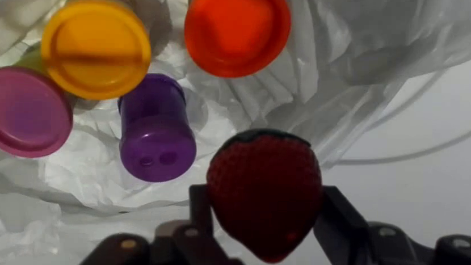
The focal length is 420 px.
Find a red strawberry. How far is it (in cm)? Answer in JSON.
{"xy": [269, 198], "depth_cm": 15.3}
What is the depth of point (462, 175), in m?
0.36
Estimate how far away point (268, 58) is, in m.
0.21
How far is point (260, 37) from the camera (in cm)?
20.2
